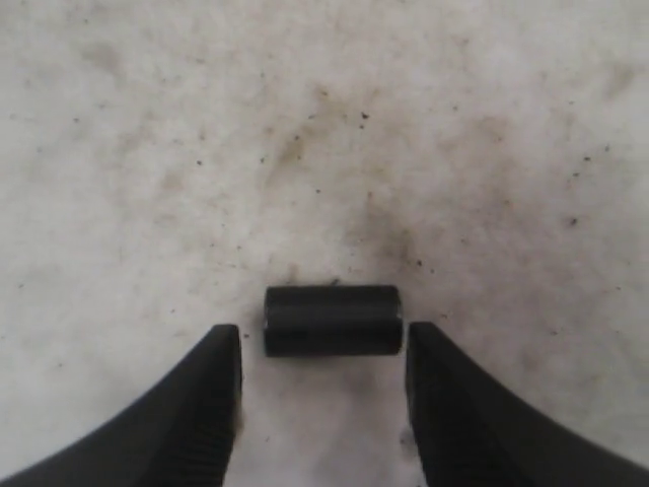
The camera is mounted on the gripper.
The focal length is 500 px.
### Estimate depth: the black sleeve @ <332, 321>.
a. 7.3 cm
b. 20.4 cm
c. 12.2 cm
c. 12.2 cm

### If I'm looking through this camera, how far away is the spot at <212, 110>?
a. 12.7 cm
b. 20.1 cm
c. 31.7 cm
a. 12.7 cm

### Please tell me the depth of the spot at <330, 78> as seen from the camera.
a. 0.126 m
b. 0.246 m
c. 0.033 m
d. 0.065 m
a. 0.126 m

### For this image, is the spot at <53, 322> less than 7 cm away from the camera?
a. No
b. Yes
a. No

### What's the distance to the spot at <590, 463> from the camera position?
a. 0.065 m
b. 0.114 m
a. 0.065 m

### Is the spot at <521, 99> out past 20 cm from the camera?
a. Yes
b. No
b. No

